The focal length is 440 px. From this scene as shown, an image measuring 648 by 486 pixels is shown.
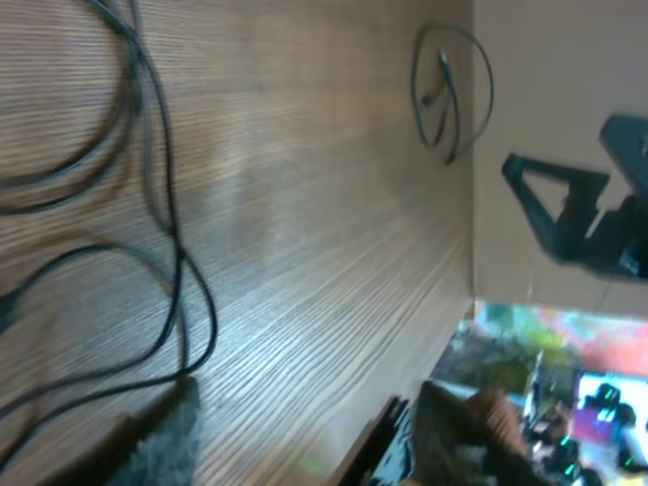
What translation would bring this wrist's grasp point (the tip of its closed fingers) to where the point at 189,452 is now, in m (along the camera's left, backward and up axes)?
(0.023, 0.010, -0.007)

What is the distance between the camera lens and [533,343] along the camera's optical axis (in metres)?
2.30

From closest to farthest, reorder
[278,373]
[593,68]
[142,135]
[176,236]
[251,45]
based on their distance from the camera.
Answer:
[142,135] < [176,236] < [251,45] < [278,373] < [593,68]

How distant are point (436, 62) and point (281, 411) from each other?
1.569 feet

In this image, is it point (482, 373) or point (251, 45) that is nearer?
point (251, 45)

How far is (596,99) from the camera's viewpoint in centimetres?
68.2

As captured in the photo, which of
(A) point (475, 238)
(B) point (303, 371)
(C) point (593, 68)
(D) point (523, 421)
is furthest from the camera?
(D) point (523, 421)

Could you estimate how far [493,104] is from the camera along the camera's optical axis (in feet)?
2.47

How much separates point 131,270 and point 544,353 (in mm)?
2470

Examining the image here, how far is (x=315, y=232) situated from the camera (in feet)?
1.23

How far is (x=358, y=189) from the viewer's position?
43.3cm

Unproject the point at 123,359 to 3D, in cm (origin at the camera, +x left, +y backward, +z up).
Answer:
(10.6, -22.9, -6.2)

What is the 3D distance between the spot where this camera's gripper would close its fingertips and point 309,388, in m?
0.31

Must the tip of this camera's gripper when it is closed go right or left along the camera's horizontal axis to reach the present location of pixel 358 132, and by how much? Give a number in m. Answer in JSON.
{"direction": "right", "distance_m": 0.036}

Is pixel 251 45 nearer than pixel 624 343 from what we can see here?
Yes

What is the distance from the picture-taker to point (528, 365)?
2.20 meters

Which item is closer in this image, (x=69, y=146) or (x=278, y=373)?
(x=69, y=146)

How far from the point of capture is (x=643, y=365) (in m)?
2.08

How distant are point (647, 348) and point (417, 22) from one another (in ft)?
7.31

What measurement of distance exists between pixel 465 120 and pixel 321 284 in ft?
1.53

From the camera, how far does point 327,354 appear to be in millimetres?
411

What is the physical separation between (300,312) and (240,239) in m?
0.10

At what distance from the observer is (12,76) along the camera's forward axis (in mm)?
174

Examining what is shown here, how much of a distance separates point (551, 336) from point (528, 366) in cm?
21.1

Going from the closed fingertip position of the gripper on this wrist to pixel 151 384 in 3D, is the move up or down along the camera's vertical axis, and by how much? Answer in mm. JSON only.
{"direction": "down", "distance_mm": 46}

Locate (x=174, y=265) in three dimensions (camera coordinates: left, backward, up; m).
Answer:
(0.086, -0.251, -0.013)

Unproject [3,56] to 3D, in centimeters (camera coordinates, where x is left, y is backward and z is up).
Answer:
(12.8, -17.0, 7.5)
